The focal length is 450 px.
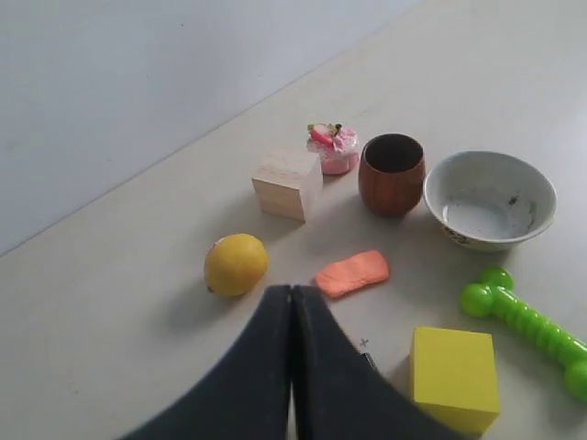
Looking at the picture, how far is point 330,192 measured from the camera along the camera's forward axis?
22.17 inches

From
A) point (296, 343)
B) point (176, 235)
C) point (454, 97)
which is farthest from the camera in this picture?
point (454, 97)

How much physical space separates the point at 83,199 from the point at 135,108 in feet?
0.460

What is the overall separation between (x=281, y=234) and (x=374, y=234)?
0.355 feet

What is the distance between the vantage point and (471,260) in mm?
476

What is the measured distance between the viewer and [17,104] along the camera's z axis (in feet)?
1.586

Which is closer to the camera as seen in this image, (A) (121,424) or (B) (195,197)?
(A) (121,424)

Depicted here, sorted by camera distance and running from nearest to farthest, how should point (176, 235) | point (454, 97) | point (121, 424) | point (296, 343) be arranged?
point (296, 343) < point (121, 424) < point (176, 235) < point (454, 97)

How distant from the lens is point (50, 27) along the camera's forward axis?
1.523 feet

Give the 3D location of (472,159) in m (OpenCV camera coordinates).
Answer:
(0.203, -0.046, 0.509)

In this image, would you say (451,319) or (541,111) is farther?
(541,111)

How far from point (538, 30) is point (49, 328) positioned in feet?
2.671

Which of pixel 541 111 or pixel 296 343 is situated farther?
pixel 541 111

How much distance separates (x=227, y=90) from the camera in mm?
657

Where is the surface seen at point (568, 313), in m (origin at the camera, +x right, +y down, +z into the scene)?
(0.259, 0.107, 0.427)

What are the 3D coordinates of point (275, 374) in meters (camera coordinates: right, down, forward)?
(-0.003, 0.029, 0.076)

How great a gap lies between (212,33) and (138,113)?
142 millimetres

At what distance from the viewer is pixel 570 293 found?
0.440 m

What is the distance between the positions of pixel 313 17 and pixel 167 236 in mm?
396

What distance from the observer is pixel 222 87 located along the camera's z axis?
0.649 m

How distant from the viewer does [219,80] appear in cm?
63.8

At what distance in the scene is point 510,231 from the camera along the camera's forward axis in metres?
0.483

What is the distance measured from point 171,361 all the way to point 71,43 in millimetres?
348
